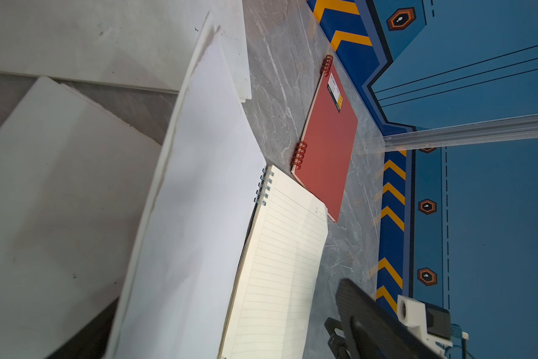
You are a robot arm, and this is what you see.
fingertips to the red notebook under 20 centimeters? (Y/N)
N
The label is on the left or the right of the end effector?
Right
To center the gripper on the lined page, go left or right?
Right
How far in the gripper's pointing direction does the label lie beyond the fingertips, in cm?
Around 38.9 centimeters
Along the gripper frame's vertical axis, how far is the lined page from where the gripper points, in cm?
Down by 20.0 centimeters
